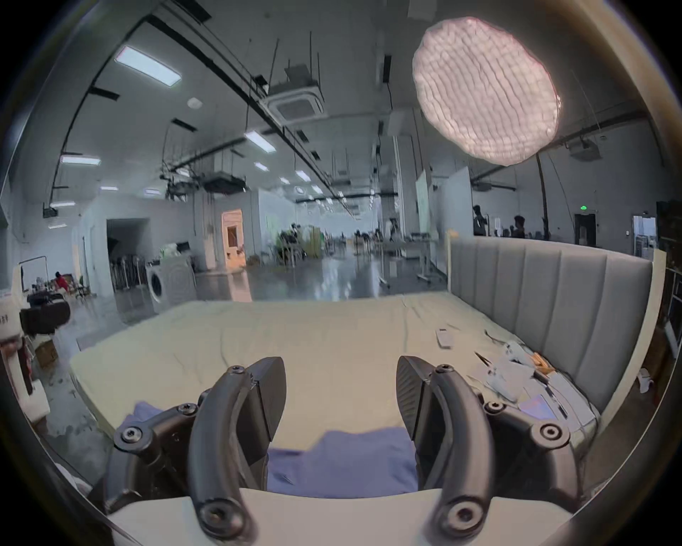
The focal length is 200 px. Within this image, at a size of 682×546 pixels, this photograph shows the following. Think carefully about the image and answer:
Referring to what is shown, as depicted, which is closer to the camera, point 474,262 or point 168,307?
point 474,262

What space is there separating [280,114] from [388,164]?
5.378m

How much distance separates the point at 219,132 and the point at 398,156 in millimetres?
6307

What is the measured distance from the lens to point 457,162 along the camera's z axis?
6.865 metres

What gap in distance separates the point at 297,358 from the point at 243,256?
26.407ft

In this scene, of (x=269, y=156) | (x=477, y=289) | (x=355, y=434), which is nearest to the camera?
(x=355, y=434)

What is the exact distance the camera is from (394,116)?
344.4 cm

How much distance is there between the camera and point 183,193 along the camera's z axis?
20.120 ft

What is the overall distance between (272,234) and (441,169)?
7561 mm

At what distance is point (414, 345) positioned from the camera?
64.7 cm

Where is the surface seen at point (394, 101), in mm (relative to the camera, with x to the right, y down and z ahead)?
(1704, -5531, 4813)

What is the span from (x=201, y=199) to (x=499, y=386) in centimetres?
930.7

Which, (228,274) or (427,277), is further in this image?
(228,274)

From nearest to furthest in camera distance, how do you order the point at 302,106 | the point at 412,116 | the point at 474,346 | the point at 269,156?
the point at 474,346 → the point at 302,106 → the point at 412,116 → the point at 269,156

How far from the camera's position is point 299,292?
11.369 ft

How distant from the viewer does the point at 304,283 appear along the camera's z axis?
4073 millimetres

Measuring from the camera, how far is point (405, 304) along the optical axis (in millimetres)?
1060

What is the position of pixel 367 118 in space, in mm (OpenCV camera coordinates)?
(926, -5522, 5829)

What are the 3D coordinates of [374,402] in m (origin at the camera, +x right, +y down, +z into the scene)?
(0.081, 0.309, 0.416)

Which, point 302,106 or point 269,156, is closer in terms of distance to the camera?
point 302,106

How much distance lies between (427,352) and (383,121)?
308.71 inches

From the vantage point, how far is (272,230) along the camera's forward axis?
7823mm

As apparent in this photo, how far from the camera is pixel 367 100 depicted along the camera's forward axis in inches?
187.97
